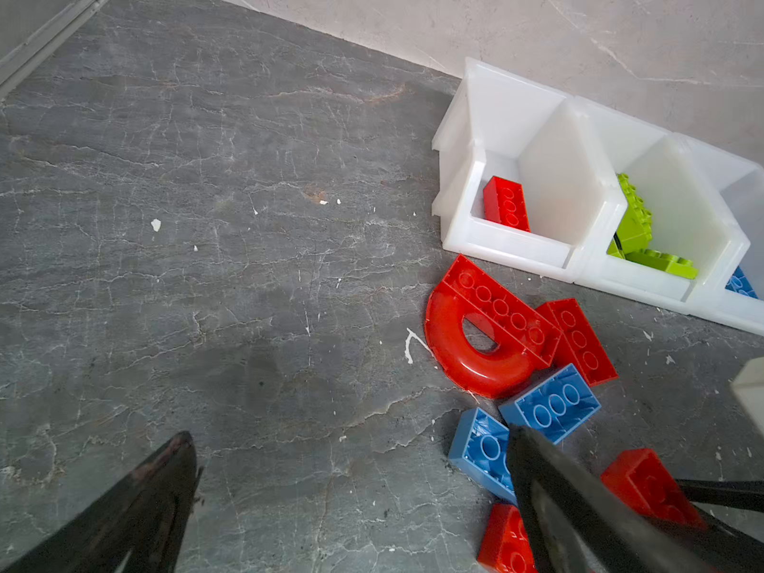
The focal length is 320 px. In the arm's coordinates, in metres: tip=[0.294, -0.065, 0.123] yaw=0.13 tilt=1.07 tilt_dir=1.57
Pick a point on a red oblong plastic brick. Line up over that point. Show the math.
Red oblong plastic brick: pixel (581, 351)
Spot straight below the gripper: (310, 480)
Offset right in the picture ~ 0.209 m
Offset up in the picture ~ 0.082 m
Picture right, in the arm's axes = (cos(yaw), sin(yaw)) = (cos(0.13), sin(0.13)) = (0.992, 0.130)
Picture up, in the arm's axes = (-sin(yaw), cos(yaw)) = (-0.130, 0.992)
Move = offset right * picture right + offset up * picture up = 0.209 * (0.992, 0.130) + 0.082 * (-0.130, 0.992) = (0.197, 0.109) m
Goal = tip + move = (0.294, -0.065) + (0.197, 0.109) = (0.491, 0.044) m
Distance to move = sqrt(0.197**2 + 0.109**2) = 0.225 m
Lined up before moving (within 0.02 m)? 0.225 >= 0.02, so no
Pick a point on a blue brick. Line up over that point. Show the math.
Blue brick: pixel (556, 407)
Spot straight below the gripper: (310, 480)
Offset right in the picture ~ 0.166 m
Offset up in the picture ~ 0.040 m
Picture right, in the arm's axes = (cos(yaw), sin(yaw)) = (cos(0.13), sin(0.13)) = (0.992, 0.130)
Picture up, in the arm's axes = (-sin(yaw), cos(yaw)) = (-0.130, 0.992)
Move = offset right * picture right + offset up * picture up = 0.166 * (0.992, 0.130) + 0.040 * (-0.130, 0.992) = (0.159, 0.061) m
Goal = tip + move = (0.294, -0.065) + (0.159, 0.061) = (0.453, -0.004) m
Distance to move = sqrt(0.159**2 + 0.061**2) = 0.170 m
Lined up before moving (within 0.02 m)? 0.170 >= 0.02, so no
